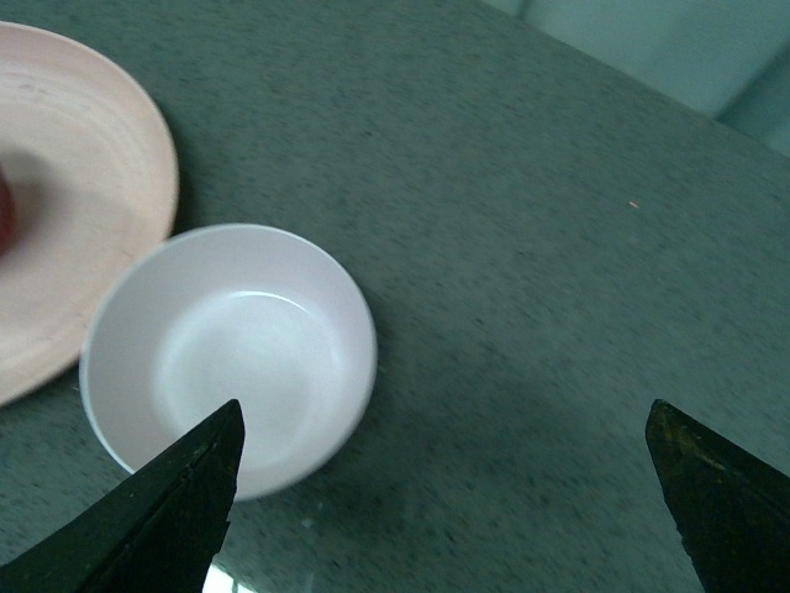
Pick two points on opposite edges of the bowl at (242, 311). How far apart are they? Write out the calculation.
Physical size ≈ 12.1 cm
Opposite edges: (92, 320), (369, 393)
Size in pixels = sqrt((369 - 92)^2 + (393 - 320)^2) = 286 px
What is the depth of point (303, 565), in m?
0.223
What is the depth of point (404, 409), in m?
0.254
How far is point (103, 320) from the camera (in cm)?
20.8
